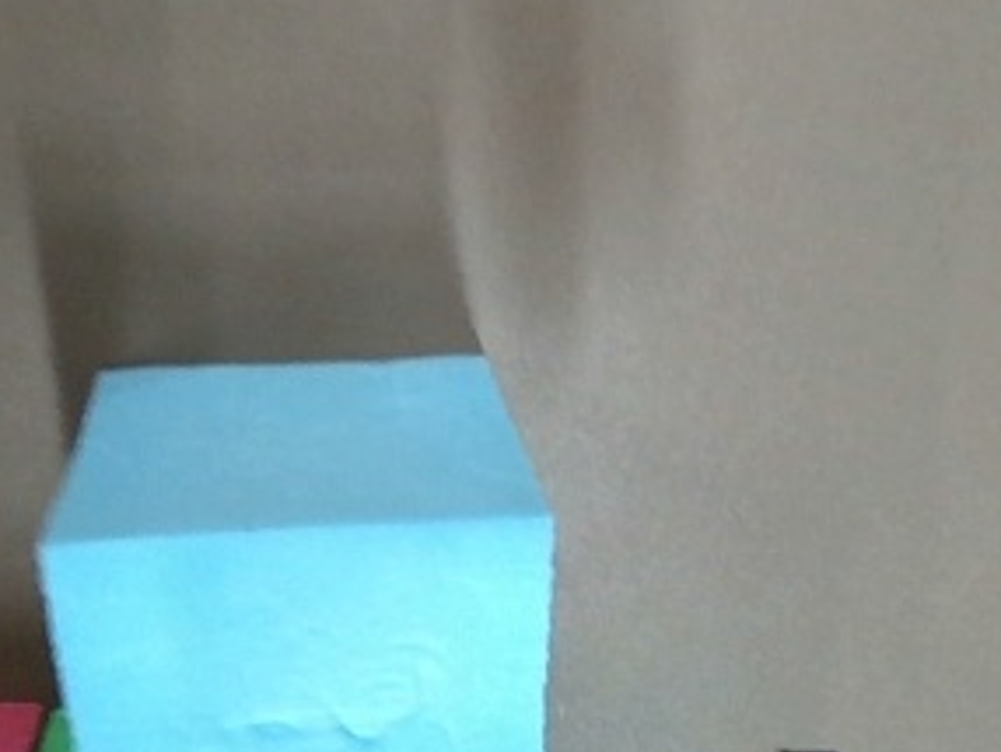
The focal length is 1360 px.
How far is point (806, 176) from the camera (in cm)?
21.6
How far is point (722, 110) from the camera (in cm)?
21.1
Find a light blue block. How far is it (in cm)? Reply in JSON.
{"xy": [295, 554], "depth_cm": 15.1}
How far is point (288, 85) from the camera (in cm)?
20.2
